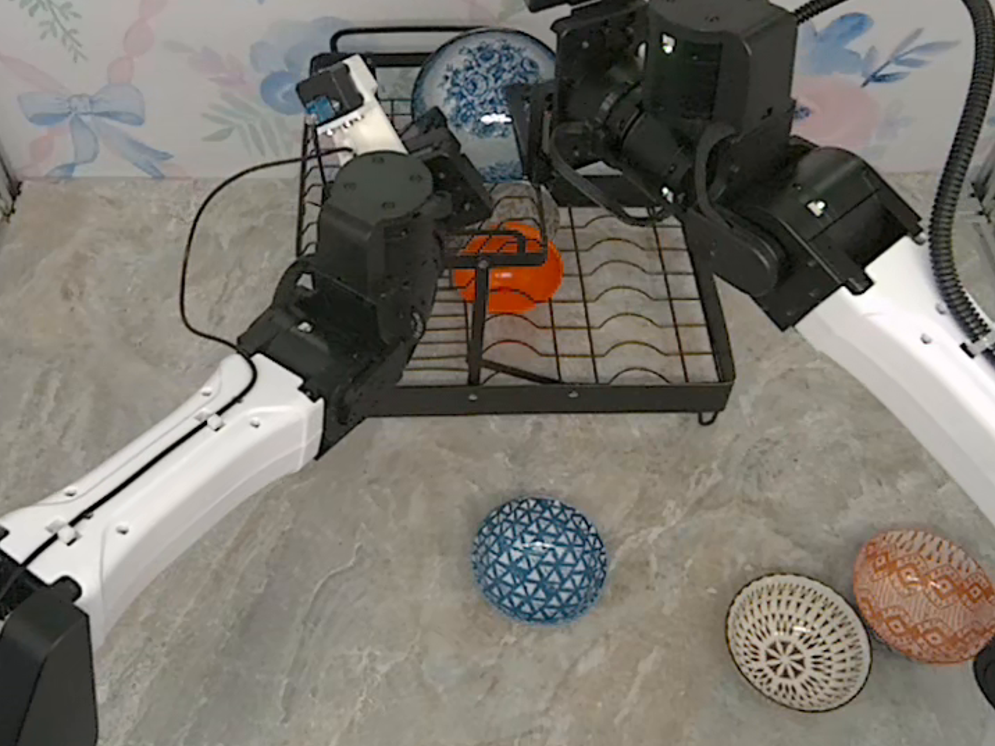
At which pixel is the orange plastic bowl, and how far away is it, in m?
(513, 289), 1.084 m
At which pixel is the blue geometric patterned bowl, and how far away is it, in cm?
(542, 561), 92.2 cm
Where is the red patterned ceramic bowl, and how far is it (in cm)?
(922, 596), 90.2 cm
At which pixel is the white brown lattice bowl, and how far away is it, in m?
(802, 643), 0.872 m
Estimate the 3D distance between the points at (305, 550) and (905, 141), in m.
0.827
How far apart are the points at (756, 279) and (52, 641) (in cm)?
35.3
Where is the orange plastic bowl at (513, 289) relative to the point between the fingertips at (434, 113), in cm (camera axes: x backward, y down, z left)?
-30.4, 13.1, -8.1
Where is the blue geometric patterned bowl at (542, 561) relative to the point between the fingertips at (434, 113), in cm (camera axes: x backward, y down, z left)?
-14.2, 37.4, -9.6
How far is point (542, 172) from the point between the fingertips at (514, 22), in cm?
10.4
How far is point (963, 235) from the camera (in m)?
1.184
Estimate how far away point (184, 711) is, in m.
0.853
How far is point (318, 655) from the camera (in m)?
0.885
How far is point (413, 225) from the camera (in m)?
0.585
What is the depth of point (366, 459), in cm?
100.3
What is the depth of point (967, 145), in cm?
48.7
